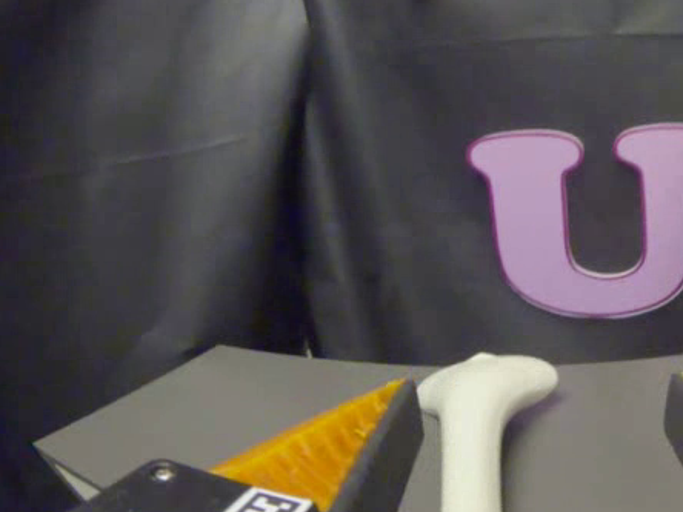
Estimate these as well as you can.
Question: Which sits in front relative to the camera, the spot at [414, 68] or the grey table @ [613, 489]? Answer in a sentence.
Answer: Between the spot at [414, 68] and the grey table @ [613, 489], the one more in the foreground is the grey table @ [613, 489].

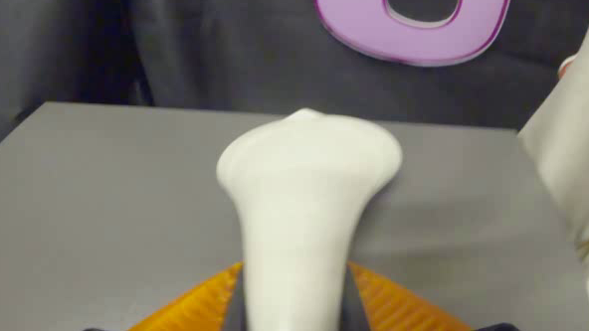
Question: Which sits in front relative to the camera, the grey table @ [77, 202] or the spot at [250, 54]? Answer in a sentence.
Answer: Between the grey table @ [77, 202] and the spot at [250, 54], the one more in the foreground is the grey table @ [77, 202].

